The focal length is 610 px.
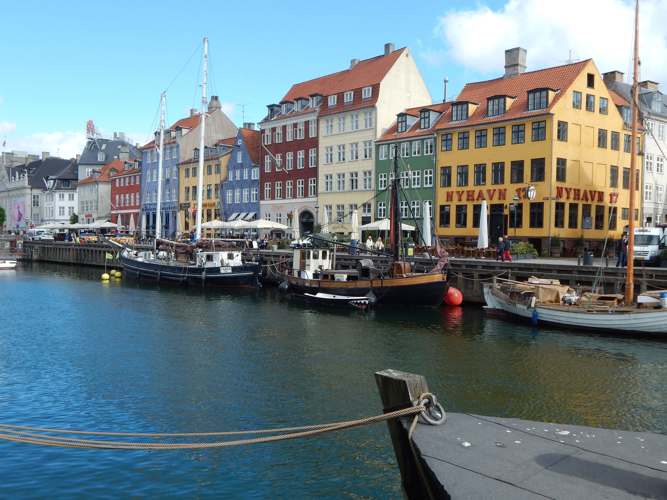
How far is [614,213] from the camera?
161 ft

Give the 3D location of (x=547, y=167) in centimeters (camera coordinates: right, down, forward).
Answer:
(1559, -600, 4448)

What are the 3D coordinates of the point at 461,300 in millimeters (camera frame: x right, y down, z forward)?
(7250, 2864, 34324)

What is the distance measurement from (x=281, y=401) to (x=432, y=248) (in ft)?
91.0

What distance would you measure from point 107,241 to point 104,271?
1452 cm

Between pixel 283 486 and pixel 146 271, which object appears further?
pixel 146 271

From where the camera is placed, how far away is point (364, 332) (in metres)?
26.2

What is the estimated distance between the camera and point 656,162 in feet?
187

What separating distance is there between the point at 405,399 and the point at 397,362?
44.6 feet

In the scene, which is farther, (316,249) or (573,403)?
(316,249)

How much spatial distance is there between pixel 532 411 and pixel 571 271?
18086mm

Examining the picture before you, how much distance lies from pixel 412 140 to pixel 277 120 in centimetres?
1973

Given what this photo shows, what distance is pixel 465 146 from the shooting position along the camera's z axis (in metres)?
50.2

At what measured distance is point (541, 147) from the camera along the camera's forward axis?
45.0 metres

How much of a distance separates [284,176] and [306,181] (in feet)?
12.5

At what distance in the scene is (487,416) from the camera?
8268mm

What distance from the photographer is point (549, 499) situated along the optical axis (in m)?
5.35

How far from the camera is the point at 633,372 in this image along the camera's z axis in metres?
18.6

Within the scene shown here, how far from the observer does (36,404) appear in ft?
48.0

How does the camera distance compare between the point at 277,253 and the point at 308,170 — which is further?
the point at 308,170

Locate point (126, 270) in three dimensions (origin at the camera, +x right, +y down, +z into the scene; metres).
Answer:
(-18.84, 1.86, 55.11)

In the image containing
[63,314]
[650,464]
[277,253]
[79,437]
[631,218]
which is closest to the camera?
[650,464]

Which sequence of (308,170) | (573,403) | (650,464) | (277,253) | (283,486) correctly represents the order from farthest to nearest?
1. (308,170)
2. (277,253)
3. (573,403)
4. (283,486)
5. (650,464)
